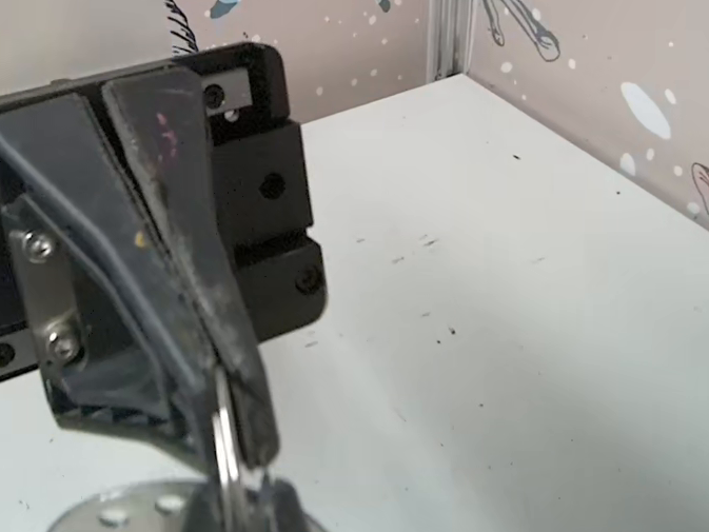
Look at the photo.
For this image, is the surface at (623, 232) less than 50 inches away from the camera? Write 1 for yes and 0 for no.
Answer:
1
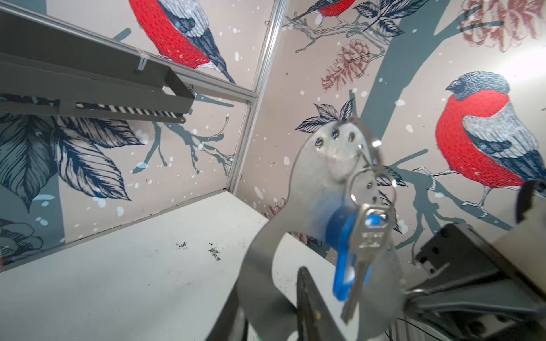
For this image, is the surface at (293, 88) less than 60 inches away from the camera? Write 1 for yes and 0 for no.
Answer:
1
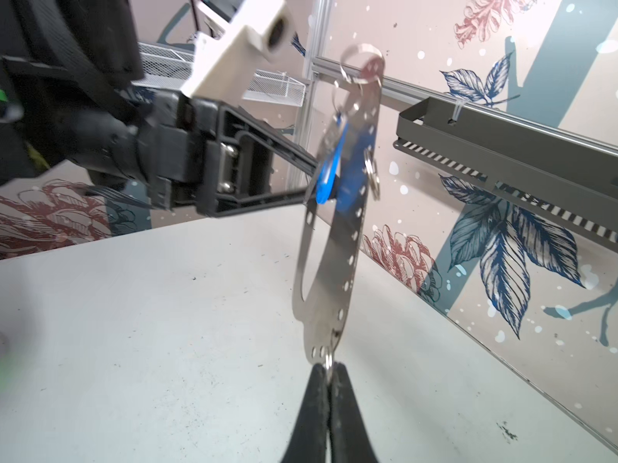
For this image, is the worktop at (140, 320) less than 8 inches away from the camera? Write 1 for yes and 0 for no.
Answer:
0
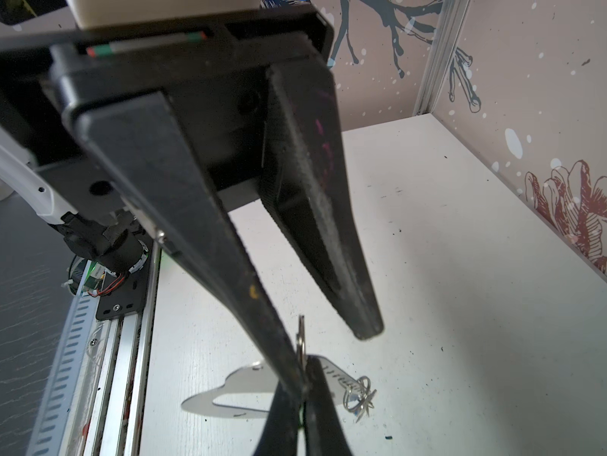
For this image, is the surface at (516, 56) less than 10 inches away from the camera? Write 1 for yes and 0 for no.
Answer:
0
